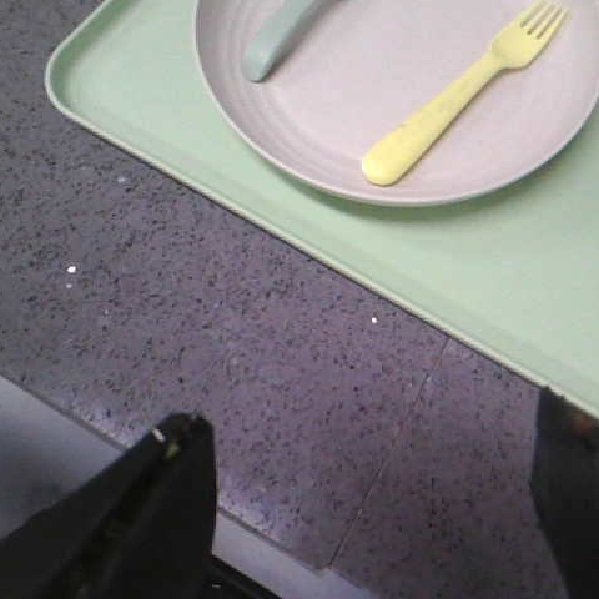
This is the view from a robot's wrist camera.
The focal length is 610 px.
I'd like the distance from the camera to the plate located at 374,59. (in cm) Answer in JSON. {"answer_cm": 36}
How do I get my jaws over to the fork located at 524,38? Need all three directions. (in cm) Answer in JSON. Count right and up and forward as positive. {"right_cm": 9, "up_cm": 8, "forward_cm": 30}
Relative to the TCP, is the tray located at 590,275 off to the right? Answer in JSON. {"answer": true}
